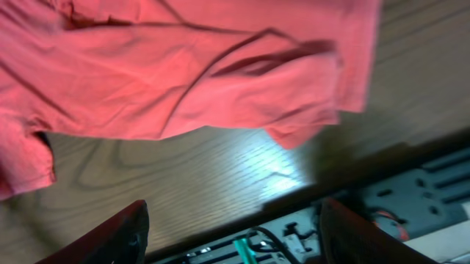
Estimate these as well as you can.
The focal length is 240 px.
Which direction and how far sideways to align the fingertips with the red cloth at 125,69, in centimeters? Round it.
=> left 14 cm
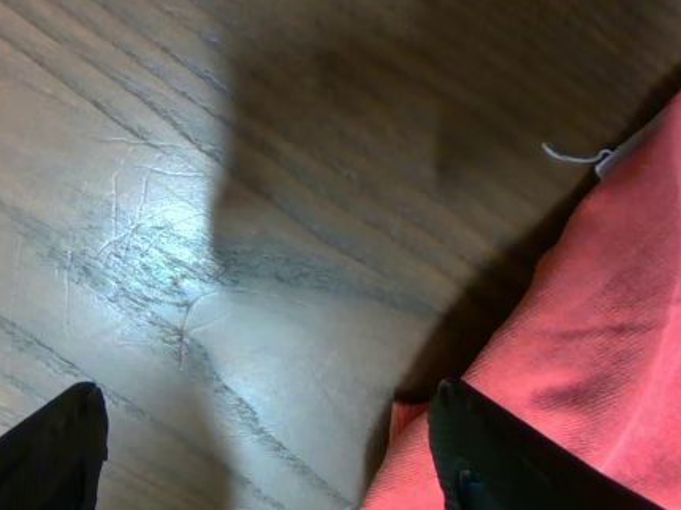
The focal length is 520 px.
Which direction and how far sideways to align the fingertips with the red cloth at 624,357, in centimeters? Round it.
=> right 10 cm
